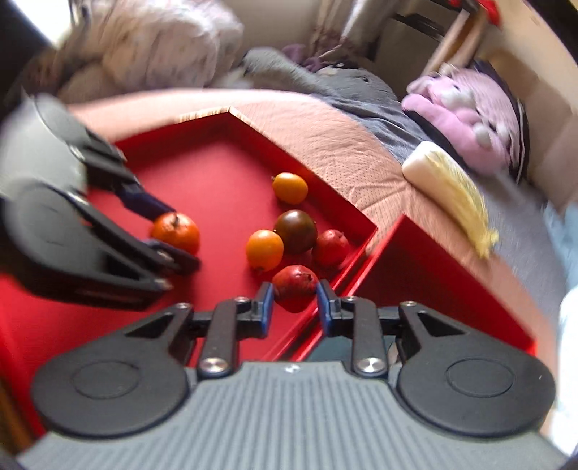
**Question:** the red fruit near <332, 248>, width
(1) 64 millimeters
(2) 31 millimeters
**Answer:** 2

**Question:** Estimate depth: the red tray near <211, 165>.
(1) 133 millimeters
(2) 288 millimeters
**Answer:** 2

